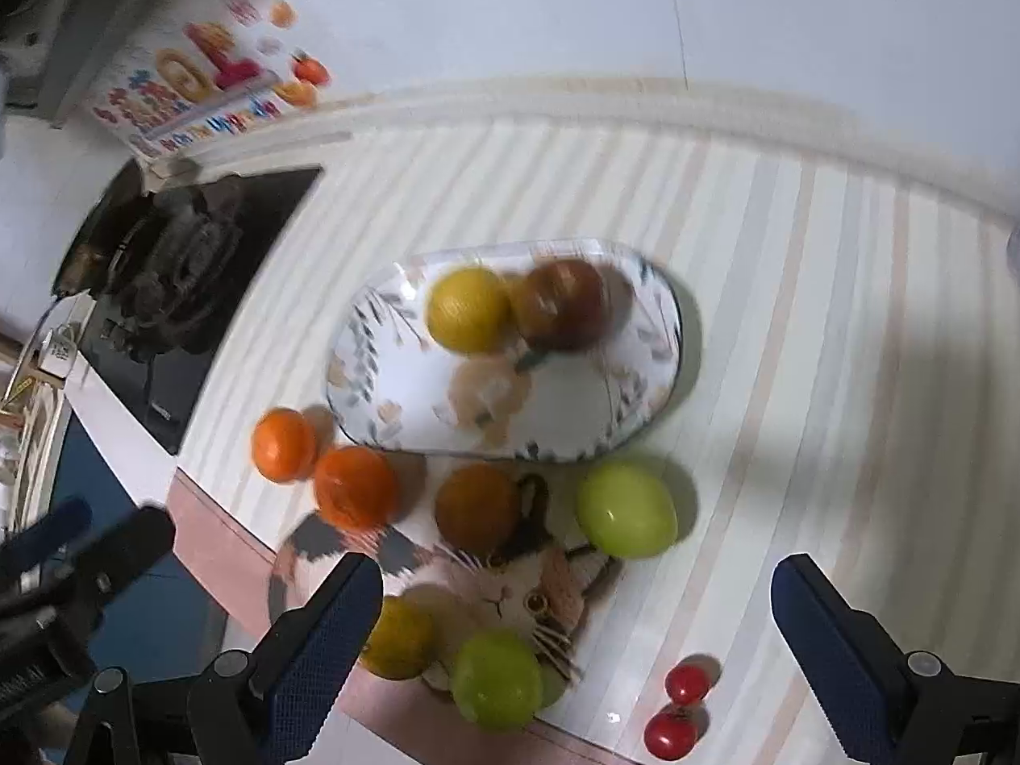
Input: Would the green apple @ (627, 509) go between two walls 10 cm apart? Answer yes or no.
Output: Yes
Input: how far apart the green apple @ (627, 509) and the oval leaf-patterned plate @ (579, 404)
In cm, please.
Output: 9.2 cm
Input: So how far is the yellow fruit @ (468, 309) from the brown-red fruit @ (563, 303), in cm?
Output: 6.4 cm
